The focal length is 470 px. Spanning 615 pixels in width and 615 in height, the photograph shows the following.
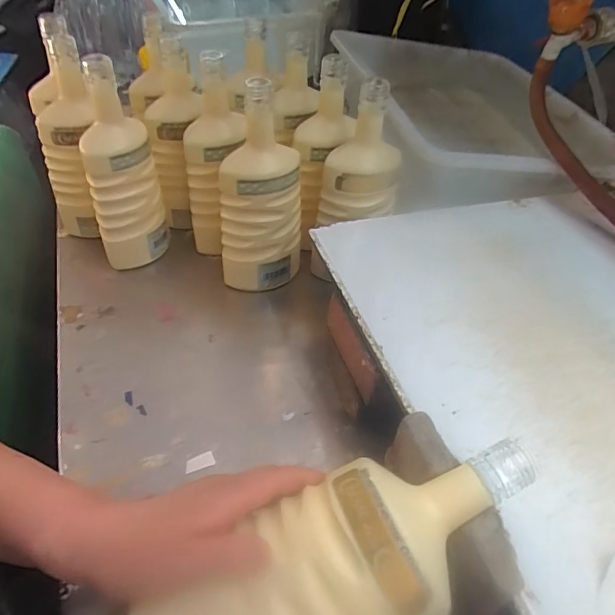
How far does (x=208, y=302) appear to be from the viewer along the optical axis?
0.614m

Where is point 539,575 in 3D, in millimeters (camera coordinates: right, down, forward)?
(145, 167, 294)

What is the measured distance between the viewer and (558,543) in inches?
12.12

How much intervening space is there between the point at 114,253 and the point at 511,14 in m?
0.982

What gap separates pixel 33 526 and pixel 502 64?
1.059 metres

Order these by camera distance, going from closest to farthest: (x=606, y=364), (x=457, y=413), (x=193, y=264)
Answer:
1. (x=457, y=413)
2. (x=606, y=364)
3. (x=193, y=264)

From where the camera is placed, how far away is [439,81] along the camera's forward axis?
918mm

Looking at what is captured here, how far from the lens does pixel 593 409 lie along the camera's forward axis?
0.386 meters

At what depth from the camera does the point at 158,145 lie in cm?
60.1

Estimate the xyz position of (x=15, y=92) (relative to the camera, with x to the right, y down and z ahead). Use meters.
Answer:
(-0.777, -0.571, 1.245)

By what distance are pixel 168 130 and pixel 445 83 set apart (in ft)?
1.976

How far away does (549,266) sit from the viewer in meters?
0.526

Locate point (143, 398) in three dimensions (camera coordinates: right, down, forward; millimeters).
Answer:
(-175, 97, 502)

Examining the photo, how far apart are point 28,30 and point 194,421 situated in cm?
120.7

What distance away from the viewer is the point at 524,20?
40.26 inches

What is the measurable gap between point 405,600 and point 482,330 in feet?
0.851

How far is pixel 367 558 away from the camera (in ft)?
0.860

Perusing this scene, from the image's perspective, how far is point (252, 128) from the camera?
53.0 centimetres

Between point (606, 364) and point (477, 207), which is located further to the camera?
point (477, 207)

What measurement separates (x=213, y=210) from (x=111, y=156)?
0.136 m

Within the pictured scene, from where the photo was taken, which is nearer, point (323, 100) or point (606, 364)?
point (606, 364)

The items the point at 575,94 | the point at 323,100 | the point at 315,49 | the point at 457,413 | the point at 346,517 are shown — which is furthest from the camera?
the point at 315,49
